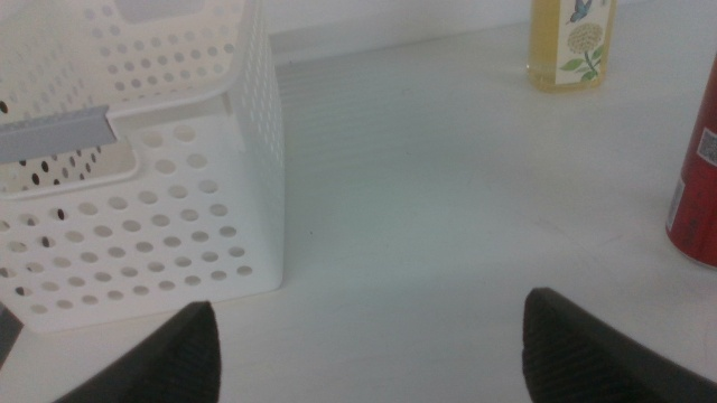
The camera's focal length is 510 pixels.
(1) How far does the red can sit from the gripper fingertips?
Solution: 237 mm
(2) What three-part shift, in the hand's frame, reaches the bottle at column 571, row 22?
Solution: right: 170 mm, up: 59 mm, forward: 340 mm
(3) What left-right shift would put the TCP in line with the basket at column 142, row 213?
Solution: left: 114 mm
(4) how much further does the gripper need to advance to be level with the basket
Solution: 140 mm
